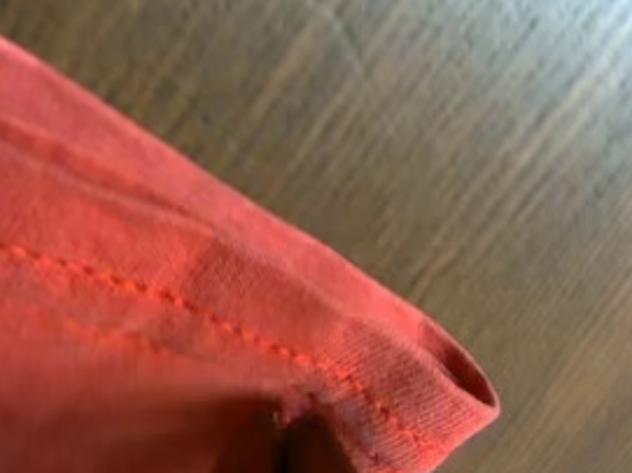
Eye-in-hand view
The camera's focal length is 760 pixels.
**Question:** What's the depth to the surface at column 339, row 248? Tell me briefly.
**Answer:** The camera is separated from the surface at column 339, row 248 by 0.094 meters.

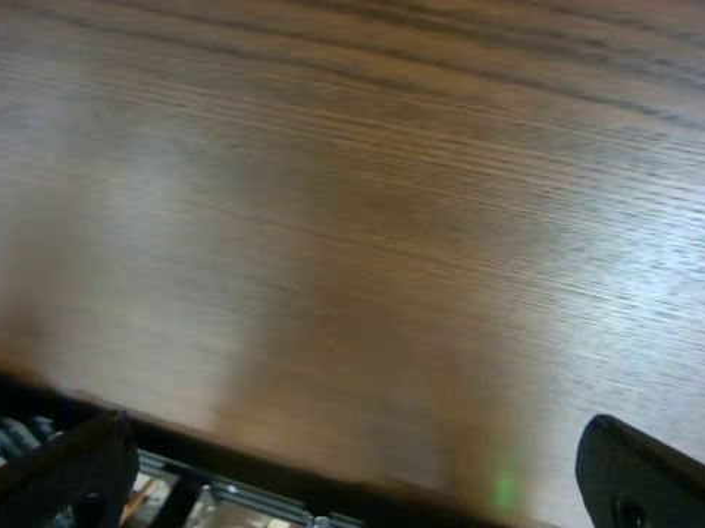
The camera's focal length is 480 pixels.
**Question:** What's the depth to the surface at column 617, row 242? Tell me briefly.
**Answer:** The camera is separated from the surface at column 617, row 242 by 0.165 meters.

